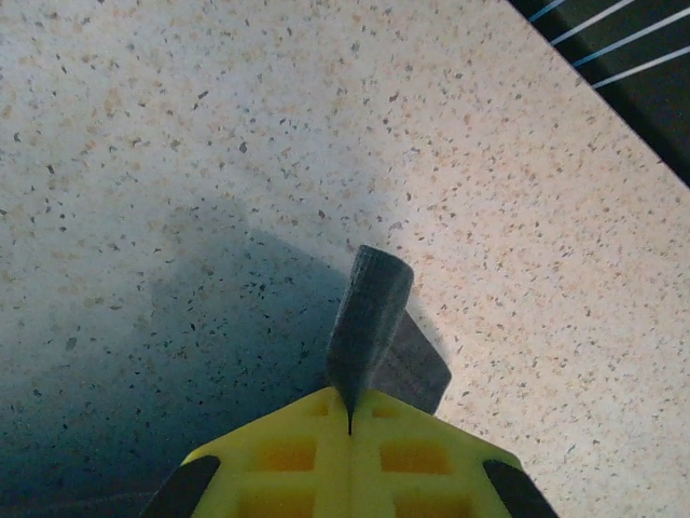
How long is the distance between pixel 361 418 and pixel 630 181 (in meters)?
0.25

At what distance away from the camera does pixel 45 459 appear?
0.17m

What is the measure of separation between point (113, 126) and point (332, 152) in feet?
0.29

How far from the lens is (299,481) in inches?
2.33

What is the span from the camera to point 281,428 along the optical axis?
7.1 cm

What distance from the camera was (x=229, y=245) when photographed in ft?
0.59

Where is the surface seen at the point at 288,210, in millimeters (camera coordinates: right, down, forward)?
(-25, -21, 187)

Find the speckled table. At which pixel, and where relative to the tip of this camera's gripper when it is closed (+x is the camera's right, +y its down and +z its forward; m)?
(217,130), offset (-0.055, -0.088, 0.083)

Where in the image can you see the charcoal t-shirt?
[369, 313]

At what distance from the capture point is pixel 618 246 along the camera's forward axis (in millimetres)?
247

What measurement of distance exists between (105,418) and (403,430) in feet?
0.50

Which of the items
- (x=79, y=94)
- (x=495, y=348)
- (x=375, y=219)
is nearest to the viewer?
(x=79, y=94)

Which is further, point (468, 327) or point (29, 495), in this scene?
point (468, 327)

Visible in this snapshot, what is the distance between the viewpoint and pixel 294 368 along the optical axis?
193mm

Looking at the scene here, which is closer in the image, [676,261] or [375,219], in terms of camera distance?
[375,219]

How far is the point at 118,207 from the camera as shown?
0.17 m

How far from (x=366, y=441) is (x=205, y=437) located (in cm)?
14.0

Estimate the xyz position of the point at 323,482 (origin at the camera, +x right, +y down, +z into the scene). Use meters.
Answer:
(-0.003, 0.032, 0.060)

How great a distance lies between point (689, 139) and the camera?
0.780ft
